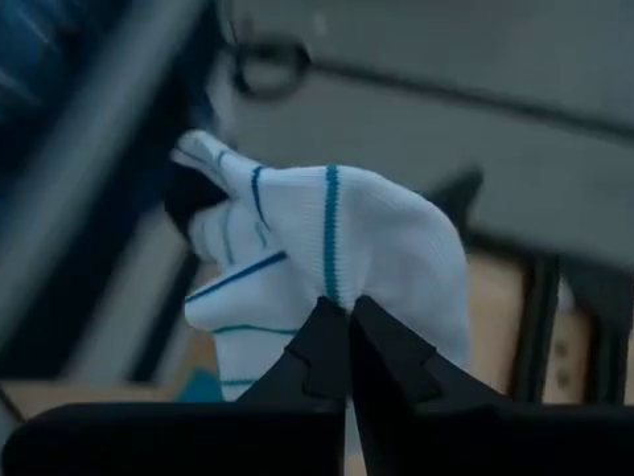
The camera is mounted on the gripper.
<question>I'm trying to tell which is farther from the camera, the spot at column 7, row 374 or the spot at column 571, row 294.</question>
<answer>spot at column 571, row 294</answer>
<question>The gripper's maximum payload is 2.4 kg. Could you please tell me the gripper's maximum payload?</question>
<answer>The gripper's maximum payload is 2.4 kg.</answer>
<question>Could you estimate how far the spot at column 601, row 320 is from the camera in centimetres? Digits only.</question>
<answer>36.4</answer>
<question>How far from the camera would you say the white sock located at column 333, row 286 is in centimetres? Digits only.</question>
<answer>10.4</answer>
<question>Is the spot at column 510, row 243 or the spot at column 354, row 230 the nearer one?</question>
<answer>spot at column 354, row 230</answer>
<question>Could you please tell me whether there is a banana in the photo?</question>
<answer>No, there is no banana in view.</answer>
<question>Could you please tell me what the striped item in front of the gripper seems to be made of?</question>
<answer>Knitted fabric</answer>
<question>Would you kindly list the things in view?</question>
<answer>A white knitted item with blue and teal stripes, dark gripper jaws, and a blurry background with a grey surface and some dark shapes are in view.</answer>
